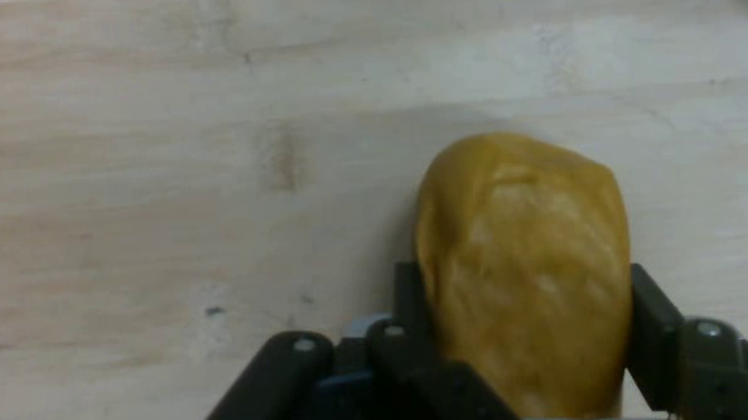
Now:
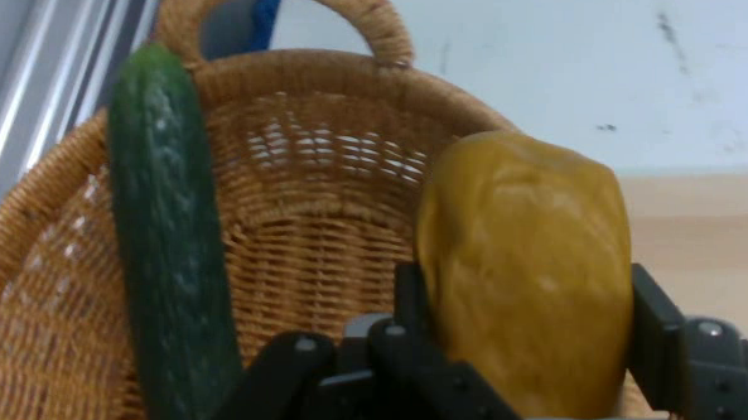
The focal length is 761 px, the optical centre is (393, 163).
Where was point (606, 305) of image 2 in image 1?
moved
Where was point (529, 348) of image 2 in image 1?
moved
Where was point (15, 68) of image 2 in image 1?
out of view
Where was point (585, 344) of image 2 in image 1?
moved
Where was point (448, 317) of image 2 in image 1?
moved
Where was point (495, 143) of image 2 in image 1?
moved
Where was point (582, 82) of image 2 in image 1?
out of view
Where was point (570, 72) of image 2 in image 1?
out of view
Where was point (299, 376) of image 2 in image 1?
on the gripper
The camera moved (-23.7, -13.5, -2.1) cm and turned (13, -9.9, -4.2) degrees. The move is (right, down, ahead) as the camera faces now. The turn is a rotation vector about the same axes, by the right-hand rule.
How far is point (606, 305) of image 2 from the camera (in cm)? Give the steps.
Match in image 1: it moved, so can't triangulate
Depth by eye ≈ 15.2 cm
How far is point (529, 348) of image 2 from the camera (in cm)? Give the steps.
Match in image 1: it moved, so can't triangulate
Depth by eye ≈ 14.9 cm
